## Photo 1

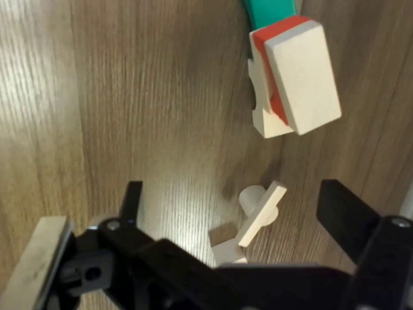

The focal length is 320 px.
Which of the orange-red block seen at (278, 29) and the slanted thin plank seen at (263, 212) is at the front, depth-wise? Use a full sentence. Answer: From the camera's viewpoint, the closer of the orange-red block seen at (278, 29) and the slanted thin plank seen at (263, 212) is the orange-red block.
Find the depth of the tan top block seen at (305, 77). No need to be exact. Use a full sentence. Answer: The scene depth at the tan top block seen at (305, 77) is 19 centimetres.
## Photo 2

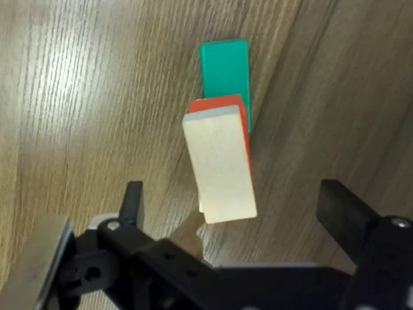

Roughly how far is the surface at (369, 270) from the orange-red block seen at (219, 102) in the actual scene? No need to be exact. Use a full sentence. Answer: The Euclidean distance from the surface at (369, 270) to the orange-red block seen at (219, 102) measures 12 centimetres.
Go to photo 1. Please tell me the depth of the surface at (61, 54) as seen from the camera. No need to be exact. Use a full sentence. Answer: The surface at (61, 54) appears at a camera distance of 24 centimetres.
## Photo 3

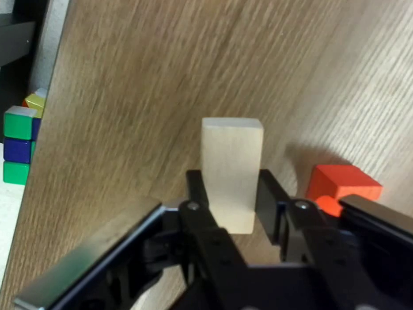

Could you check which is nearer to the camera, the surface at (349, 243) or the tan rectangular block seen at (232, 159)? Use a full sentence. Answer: Of the tan rectangular block seen at (232, 159) and the surface at (349, 243), the one nearer the lens is the surface at (349, 243).
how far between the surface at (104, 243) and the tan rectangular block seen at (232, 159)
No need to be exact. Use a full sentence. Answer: Measured in 3D, the distance from the surface at (104, 243) to the tan rectangular block seen at (232, 159) is 8 centimetres.
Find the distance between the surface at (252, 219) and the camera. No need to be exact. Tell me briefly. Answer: The scene depth at the surface at (252, 219) is 18 centimetres.
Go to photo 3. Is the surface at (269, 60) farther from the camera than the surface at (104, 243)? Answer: yep
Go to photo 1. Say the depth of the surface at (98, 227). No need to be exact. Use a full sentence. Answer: The distance from the camera to the surface at (98, 227) is 11 centimetres.
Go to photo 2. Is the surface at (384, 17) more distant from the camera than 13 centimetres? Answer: yep
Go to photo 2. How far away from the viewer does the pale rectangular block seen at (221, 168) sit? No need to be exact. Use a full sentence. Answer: The pale rectangular block seen at (221, 168) appears at a camera distance of 17 centimetres.
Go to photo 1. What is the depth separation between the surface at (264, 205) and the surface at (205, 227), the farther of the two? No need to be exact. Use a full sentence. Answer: The depth of the surface at (205, 227) exceeds that of the surface at (264, 205) by 5 centimetres.
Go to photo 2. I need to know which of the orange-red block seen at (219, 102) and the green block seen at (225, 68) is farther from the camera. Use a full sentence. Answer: Comparing the green block seen at (225, 68) and the orange-red block seen at (219, 102), the more distant object is the green block.
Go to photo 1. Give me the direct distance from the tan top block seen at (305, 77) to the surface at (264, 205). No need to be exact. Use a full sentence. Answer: Measured in 3D, the distance from the tan top block seen at (305, 77) to the surface at (264, 205) is 15 centimetres.
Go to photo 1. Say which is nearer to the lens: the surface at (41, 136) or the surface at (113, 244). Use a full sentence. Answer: Out of the surface at (41, 136) and the surface at (113, 244), closest to the camera is the surface at (113, 244).
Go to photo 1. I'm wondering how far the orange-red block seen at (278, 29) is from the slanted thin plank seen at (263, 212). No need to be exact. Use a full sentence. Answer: As the crow flies, the slanted thin plank seen at (263, 212) to the orange-red block seen at (278, 29) is 17 centimetres.
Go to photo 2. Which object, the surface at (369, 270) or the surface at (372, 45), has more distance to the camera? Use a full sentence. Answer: As for the surface at (369, 270) and the surface at (372, 45), the farther away is the surface at (372, 45).
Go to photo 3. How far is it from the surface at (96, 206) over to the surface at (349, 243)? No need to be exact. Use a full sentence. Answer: The estimated distance from the surface at (349, 243) to the surface at (96, 206) is 16 centimetres.
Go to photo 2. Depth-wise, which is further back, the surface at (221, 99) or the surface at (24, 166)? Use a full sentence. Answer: Given the surface at (221, 99) and the surface at (24, 166), the farther one from the lens is the surface at (24, 166).
